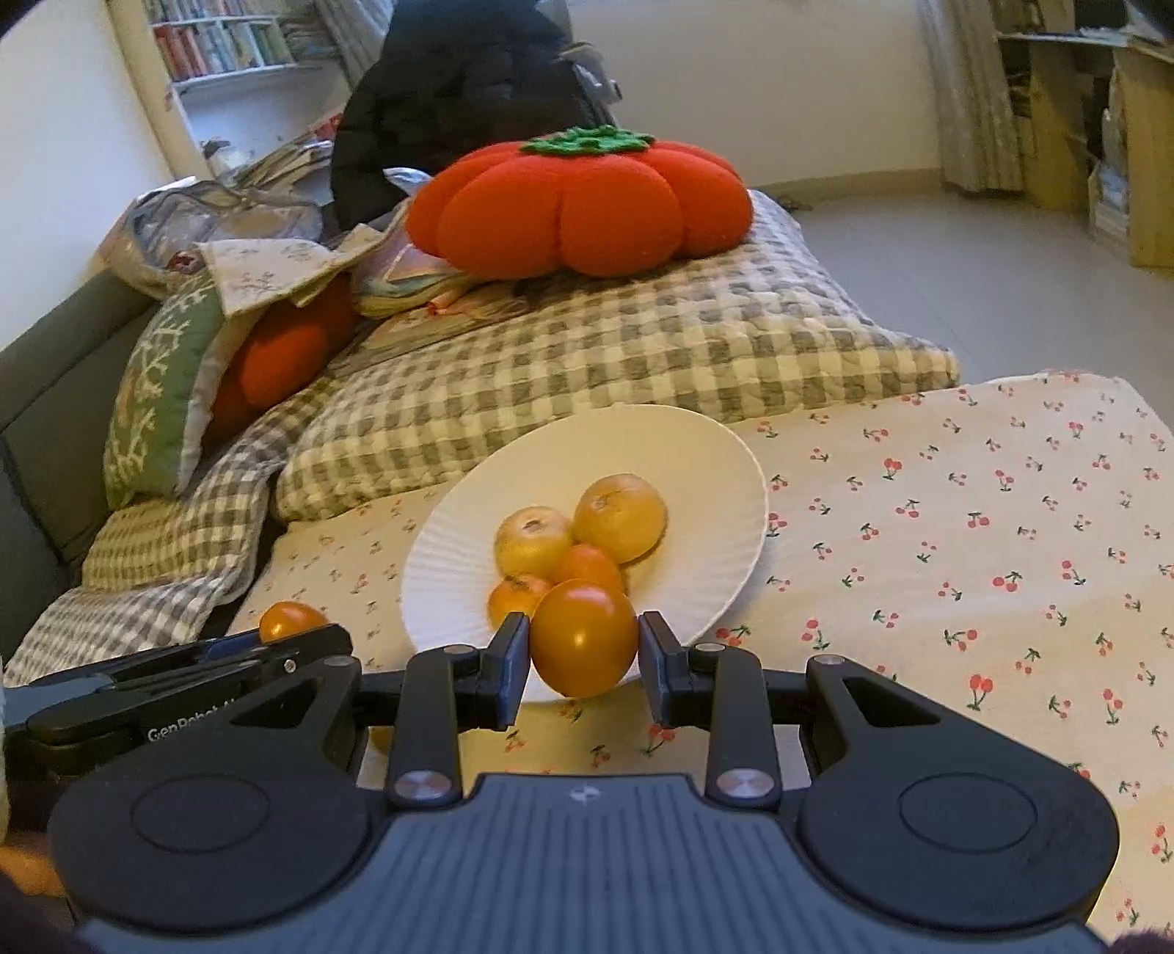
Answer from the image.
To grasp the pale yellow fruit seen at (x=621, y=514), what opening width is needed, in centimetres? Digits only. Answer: 4.9
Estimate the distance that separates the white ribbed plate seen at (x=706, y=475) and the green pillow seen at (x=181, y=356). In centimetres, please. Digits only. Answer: 58.8
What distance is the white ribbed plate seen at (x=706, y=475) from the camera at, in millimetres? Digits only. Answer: 304
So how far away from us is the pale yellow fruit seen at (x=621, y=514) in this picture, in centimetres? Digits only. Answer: 28.8
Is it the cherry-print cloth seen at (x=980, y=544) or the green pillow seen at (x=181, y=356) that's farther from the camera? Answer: green pillow
